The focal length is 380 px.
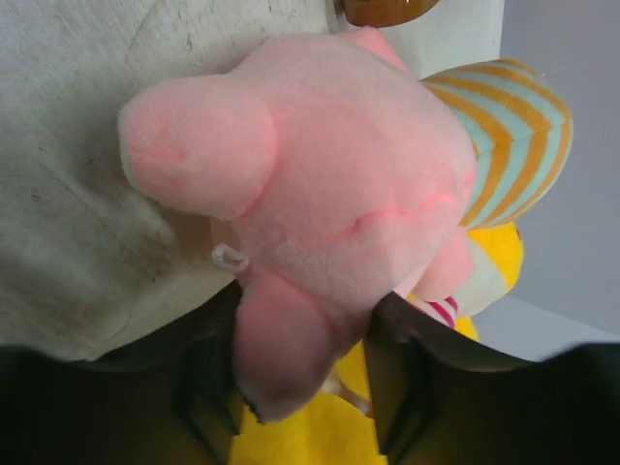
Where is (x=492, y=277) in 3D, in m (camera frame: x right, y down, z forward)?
(0.127, 0.032, 0.261)

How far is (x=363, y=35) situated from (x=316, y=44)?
39 mm

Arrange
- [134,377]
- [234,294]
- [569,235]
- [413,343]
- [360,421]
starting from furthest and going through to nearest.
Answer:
[569,235], [360,421], [234,294], [413,343], [134,377]

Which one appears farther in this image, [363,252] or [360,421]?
[360,421]

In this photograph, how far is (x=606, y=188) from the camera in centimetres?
45.4

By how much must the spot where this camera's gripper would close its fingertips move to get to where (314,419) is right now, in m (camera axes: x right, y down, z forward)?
(0.006, 0.070, 0.029)

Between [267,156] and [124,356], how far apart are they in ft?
0.17

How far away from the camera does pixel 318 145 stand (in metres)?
0.10

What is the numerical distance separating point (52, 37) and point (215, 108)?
0.05 metres

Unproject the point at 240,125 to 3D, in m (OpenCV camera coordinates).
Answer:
(-0.015, -0.024, 0.087)

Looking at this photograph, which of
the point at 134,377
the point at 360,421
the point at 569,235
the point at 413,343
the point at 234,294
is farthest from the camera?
the point at 569,235

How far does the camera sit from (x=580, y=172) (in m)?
0.46

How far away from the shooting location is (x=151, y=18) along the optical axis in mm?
112

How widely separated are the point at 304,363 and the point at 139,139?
0.07 m

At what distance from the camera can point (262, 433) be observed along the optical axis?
0.513 ft

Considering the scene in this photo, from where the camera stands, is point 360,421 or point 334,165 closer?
point 334,165

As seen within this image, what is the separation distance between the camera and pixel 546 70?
0.40m

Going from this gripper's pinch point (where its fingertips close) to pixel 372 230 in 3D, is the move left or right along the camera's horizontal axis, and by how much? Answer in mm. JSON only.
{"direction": "right", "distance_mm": 19}

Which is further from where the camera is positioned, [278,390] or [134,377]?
[278,390]

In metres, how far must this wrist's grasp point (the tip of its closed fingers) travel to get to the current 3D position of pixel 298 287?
0.05

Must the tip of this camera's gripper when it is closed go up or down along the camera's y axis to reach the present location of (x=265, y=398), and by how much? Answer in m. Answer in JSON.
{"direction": "down", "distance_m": 0.025}

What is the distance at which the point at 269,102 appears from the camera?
0.10m

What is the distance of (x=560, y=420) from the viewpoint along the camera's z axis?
0.04m

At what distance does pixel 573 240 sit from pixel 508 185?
489 millimetres

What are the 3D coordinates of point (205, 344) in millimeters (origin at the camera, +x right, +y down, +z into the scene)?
(-22, 24, 81)

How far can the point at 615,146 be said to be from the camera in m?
0.41

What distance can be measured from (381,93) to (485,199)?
80 millimetres
